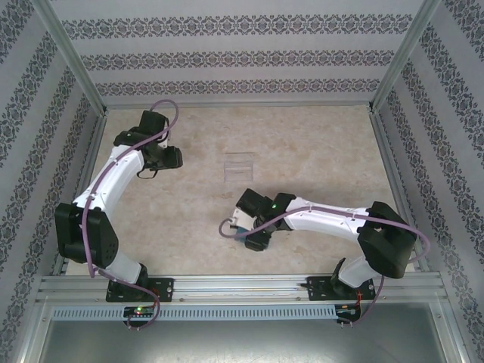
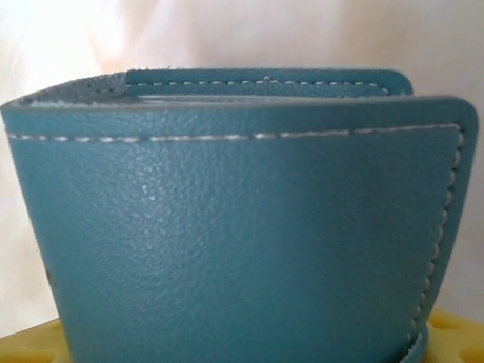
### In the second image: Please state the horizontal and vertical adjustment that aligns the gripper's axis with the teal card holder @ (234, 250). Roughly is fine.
left 0 centimetres; up 4 centimetres

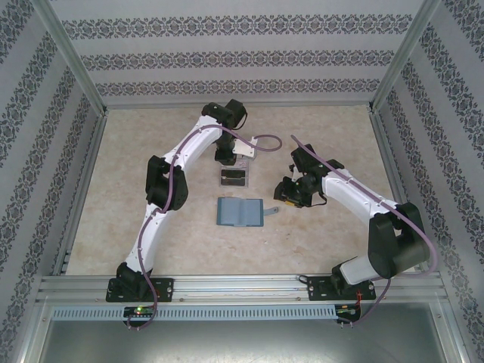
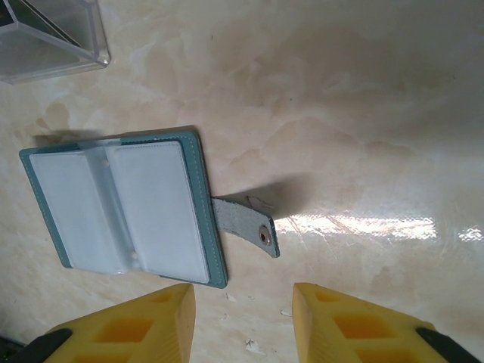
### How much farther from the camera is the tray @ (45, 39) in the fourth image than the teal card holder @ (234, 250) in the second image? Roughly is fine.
9 centimetres

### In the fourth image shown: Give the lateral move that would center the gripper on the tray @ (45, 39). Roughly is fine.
left 9 centimetres

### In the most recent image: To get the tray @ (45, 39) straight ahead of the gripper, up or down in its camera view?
up

